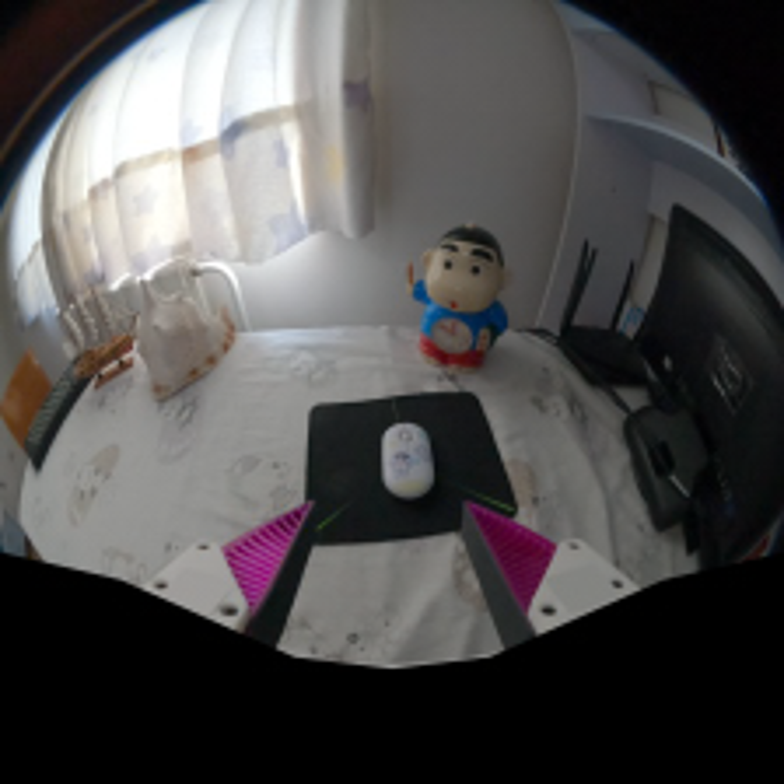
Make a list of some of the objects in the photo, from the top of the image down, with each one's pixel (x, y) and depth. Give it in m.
1. cartoon boy figurine: [463, 281], 0.371 m
2. white cloth bag: [176, 341], 0.407 m
3. white computer mouse: [407, 470], 0.338 m
4. black mouse pad: [344, 484], 0.354 m

